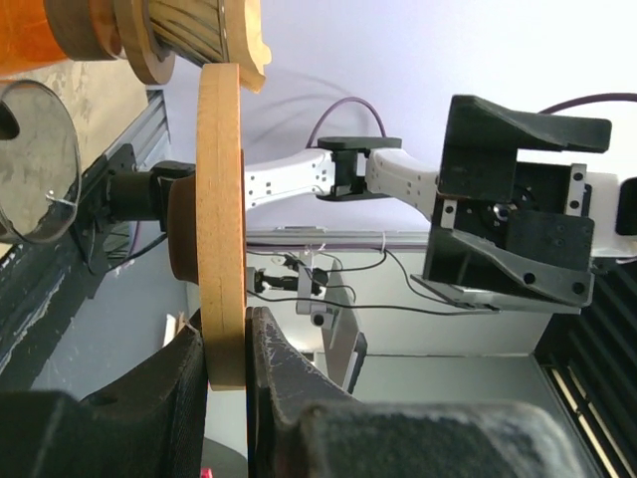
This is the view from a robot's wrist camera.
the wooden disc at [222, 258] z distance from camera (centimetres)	11
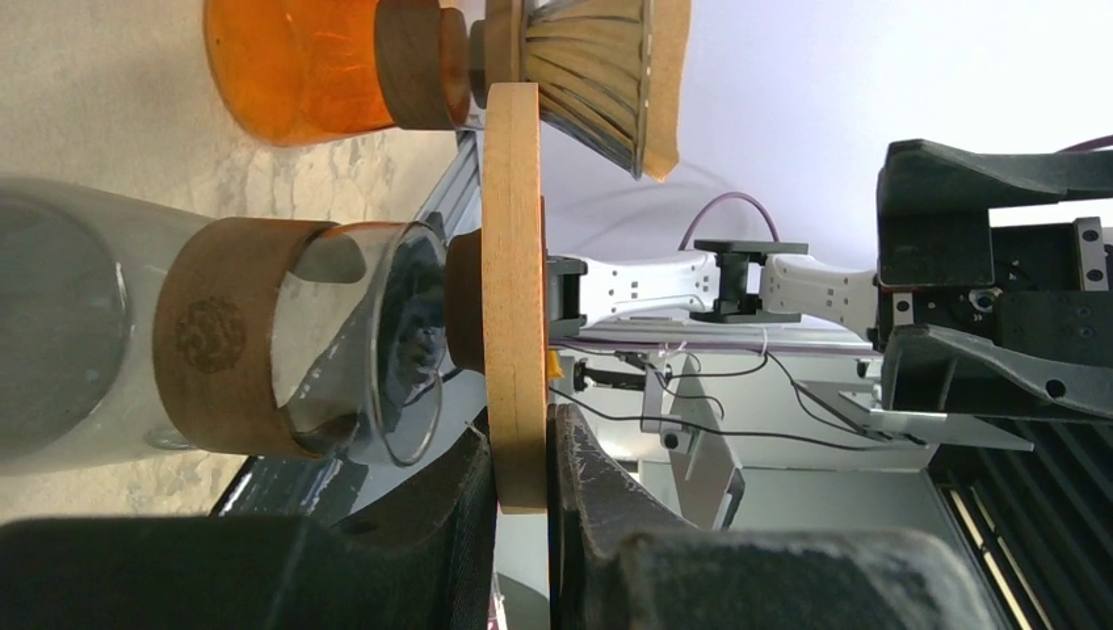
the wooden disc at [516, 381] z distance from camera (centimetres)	11
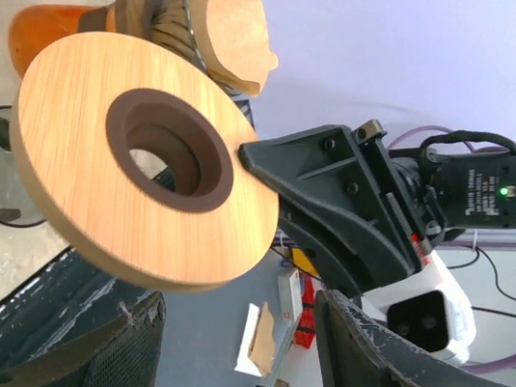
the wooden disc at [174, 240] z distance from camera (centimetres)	15
